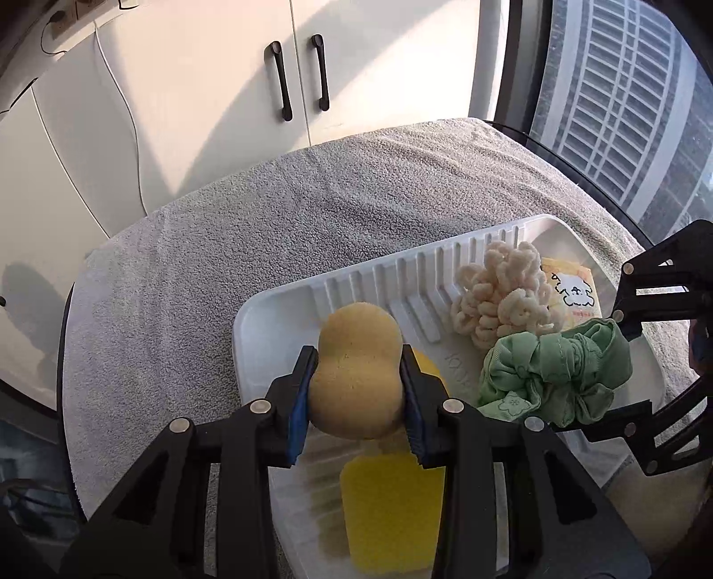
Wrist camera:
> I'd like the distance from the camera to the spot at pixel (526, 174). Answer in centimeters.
28.4 cm.
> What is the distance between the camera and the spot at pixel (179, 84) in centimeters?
23.1 cm.
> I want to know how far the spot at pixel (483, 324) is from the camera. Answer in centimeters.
14.6 cm.
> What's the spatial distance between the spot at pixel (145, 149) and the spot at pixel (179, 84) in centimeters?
10.4 cm.
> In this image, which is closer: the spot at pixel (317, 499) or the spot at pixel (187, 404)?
The spot at pixel (317, 499).
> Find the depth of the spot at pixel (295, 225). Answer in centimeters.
23.7 cm.
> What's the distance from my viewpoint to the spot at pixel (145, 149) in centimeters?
26.8 cm.
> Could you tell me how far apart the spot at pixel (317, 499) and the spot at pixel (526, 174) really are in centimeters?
39.3 cm.
